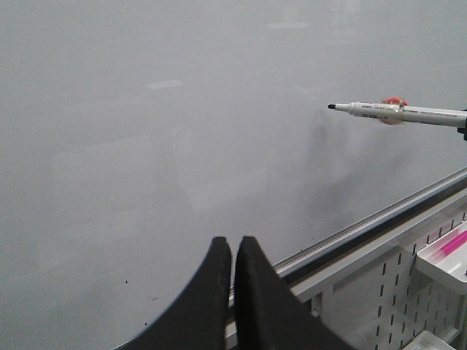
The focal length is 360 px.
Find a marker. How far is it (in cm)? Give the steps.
Position in the image: (396, 113)
Edges: (396, 123), (398, 104)
Span in the image = √((398 − 396)² + (123 − 104)²) = 19 px
Real span ≈ 1.8 cm
Distance = focal length × real span / span in the image = 360 × 1.8 / 19 = 34.1 cm
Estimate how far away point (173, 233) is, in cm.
31.6
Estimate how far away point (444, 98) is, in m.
0.514
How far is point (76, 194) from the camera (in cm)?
26.1
